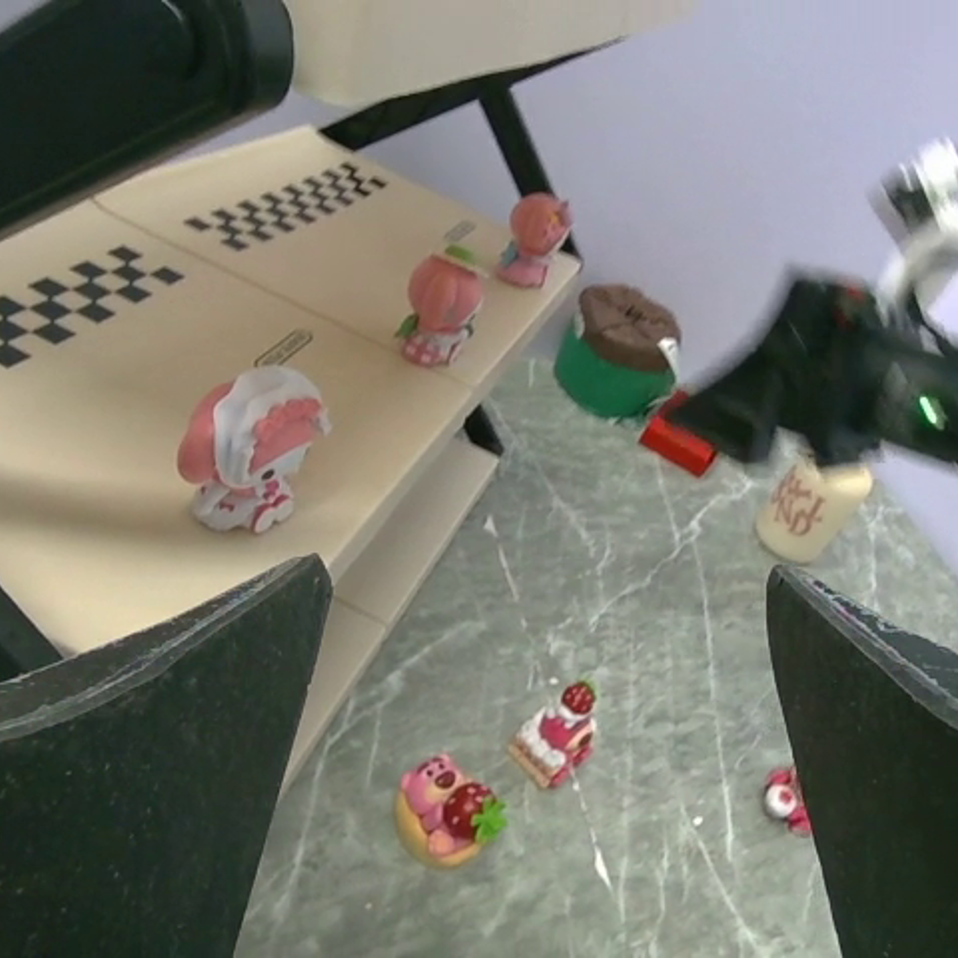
Distance from the jaw tips to the round pink plastic figurine located at (446, 284) along the approach axis?
Around 24.2 cm
Euclidean distance, fingertips → the round pink yellow-topped toy located at (450, 813)?
Around 34.3 cm
What lateral offset separates the round pink plastic figurine located at (446, 284) from the gripper's fingertips?
Left by 6.1 cm
